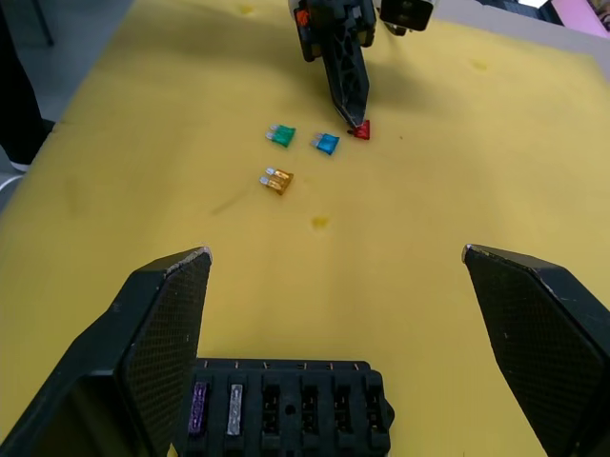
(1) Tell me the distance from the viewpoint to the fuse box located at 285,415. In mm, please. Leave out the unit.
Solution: 164
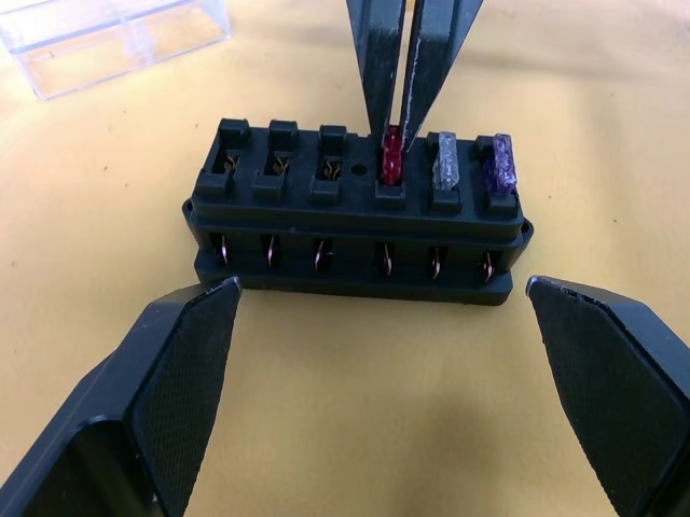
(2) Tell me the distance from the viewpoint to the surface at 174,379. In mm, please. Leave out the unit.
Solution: 67
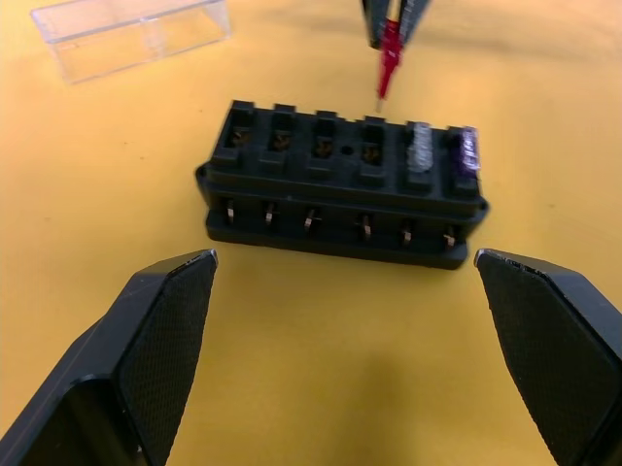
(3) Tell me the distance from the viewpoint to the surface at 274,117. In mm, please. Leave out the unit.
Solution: 140
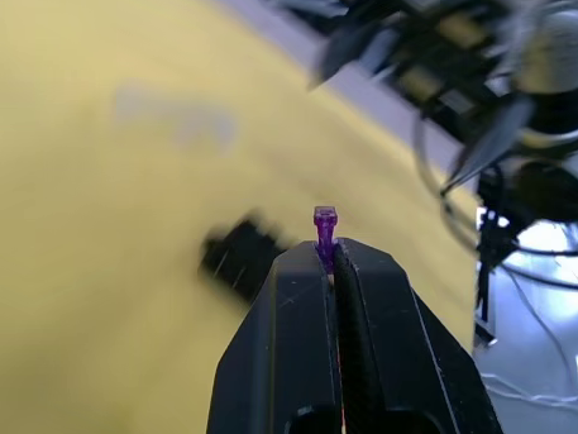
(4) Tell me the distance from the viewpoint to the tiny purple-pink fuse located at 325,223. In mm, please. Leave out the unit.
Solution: 101
